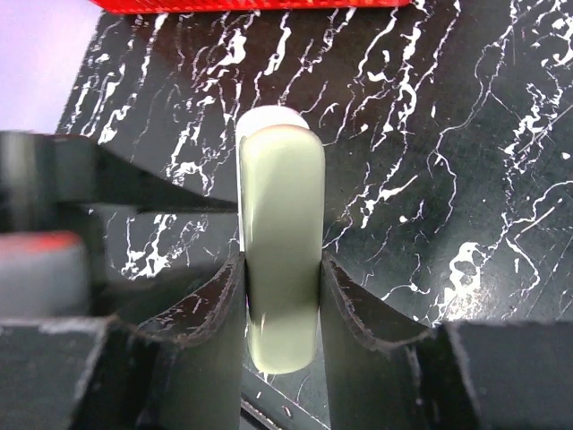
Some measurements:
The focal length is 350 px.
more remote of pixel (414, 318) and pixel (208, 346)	pixel (414, 318)
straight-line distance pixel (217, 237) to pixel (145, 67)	23.9 centimeters
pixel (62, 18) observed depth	46.9 centimeters
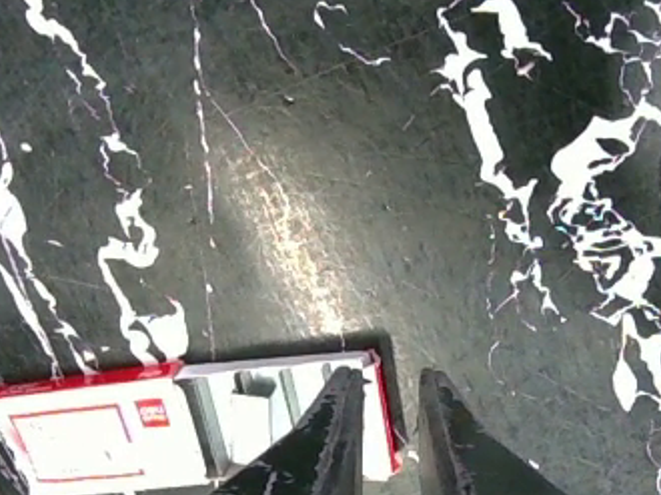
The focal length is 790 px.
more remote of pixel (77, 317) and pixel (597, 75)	pixel (77, 317)
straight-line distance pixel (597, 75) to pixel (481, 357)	8.5 centimeters
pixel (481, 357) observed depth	22.5 centimeters
